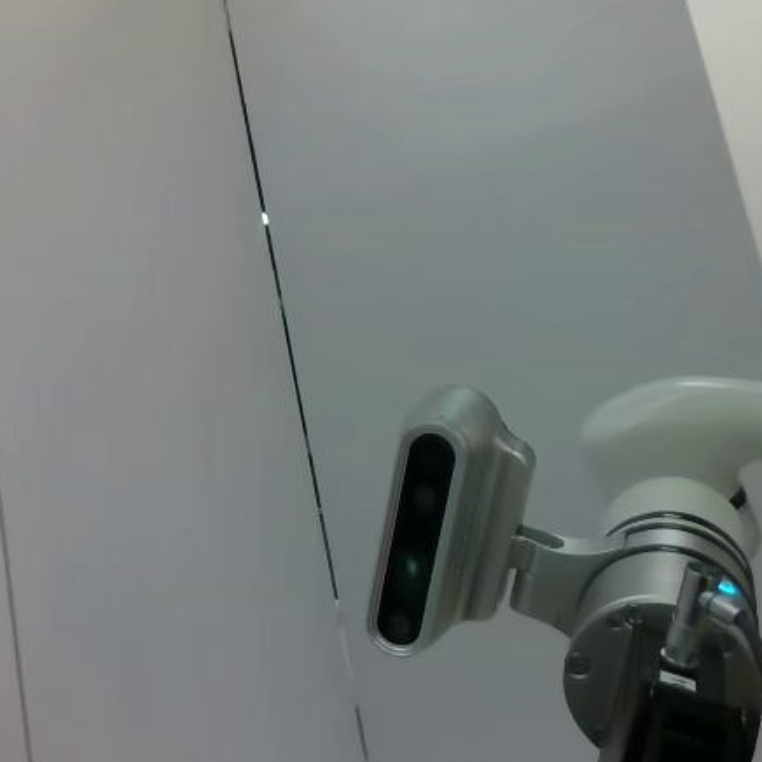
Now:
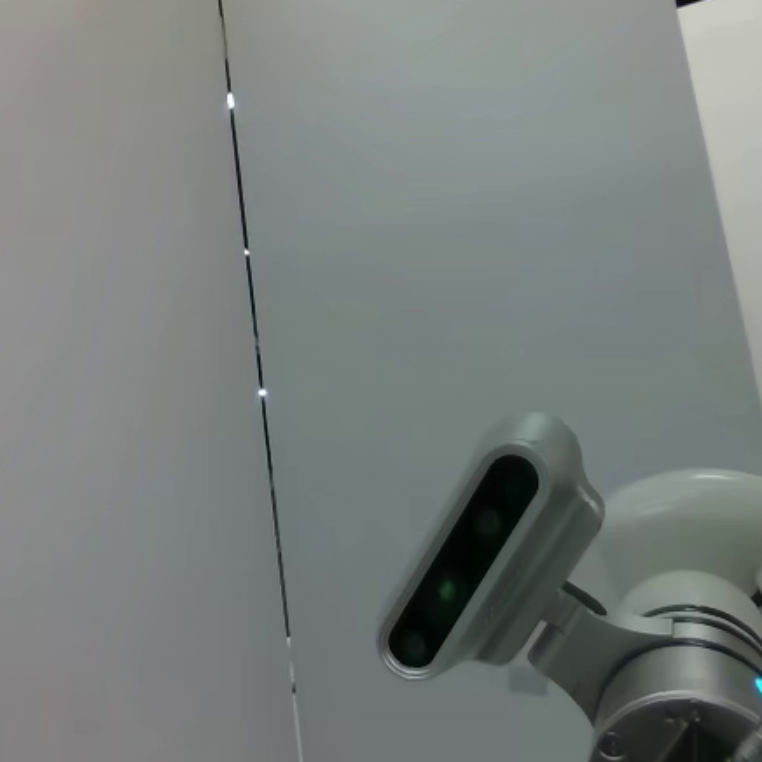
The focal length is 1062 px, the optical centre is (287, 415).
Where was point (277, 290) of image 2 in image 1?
[295, 255]
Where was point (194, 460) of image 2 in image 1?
[228, 427]
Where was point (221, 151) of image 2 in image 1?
[229, 124]
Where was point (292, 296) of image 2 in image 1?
[311, 259]
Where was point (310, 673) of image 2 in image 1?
[360, 622]
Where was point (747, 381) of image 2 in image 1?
[761, 300]
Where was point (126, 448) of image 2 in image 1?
[160, 421]
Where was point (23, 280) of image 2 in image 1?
[46, 270]
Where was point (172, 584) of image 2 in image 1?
[216, 546]
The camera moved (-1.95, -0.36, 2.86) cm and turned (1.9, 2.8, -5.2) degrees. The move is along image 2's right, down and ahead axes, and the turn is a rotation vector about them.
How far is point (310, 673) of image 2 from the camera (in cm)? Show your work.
Match in image 1: (360, 622)
Lens distortion: small
Corrected for the turn = (360, 622) rotated by (-1.9, -2.8, 5.2) degrees = (288, 662)
Disparity in x = 288 - 310 = -22 px
Pixels from centre = 288 - 287 = 1 px
Depth = (focal length * move right - pixels from centre * move ahead) / disparity = (1062 * (-1.95) - 1 * 2.86) / (-22) = (-2070.9 - 2.86) / (-22) = -2073.76 / (-22) = 94.3 cm
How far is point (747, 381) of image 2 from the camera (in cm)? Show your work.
Match in image 1: (761, 300)
Lens distortion: small
Corrected for the turn = (761, 300) rotated by (-1.9, -2.8, 5.2) degrees = (706, 378)
Disparity in x = 706 - 747 = -41 px
Pixels from centre = 706 - 287 = 419 px
Depth = (focal length * move right - pixels from centre * move ahead) / disparity = (1062 * (-1.95) - 419 * 2.86) / (-41) = (-2070.9 - 1198.34) / (-41) = -3269.24 / (-41) = 79.7 cm
